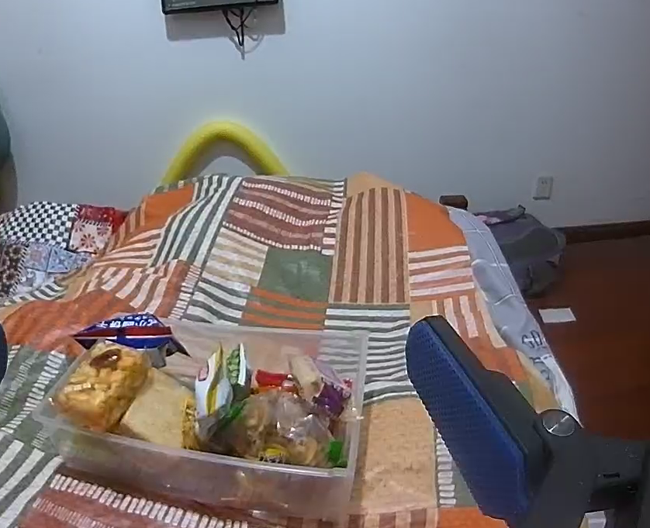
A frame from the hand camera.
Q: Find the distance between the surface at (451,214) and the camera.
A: about 85.4 cm
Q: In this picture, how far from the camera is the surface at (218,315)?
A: about 65.4 cm
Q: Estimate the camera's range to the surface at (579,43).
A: about 150.4 cm
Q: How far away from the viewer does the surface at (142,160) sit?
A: about 164.8 cm
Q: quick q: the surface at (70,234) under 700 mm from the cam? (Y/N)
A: N
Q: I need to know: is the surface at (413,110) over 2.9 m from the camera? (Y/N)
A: N
